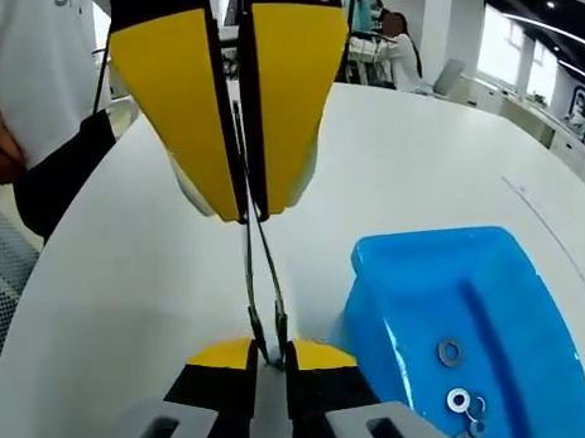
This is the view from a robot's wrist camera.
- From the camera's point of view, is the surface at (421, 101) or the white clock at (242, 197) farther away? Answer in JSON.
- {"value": null}
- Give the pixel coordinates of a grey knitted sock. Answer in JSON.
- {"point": null}
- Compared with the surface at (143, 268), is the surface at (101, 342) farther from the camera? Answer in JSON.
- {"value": false}
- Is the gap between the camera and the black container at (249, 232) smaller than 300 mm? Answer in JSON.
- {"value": null}
